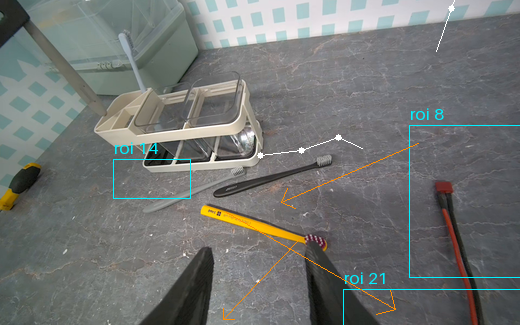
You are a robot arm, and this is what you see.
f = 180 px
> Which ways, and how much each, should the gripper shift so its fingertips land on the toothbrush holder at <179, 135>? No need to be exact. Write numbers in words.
Left by eleven centimetres, up by zero centimetres, forward by seventeen centimetres
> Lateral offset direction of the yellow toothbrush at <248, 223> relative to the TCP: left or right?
Left
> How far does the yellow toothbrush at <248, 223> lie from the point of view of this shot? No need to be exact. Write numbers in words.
Twenty-five centimetres
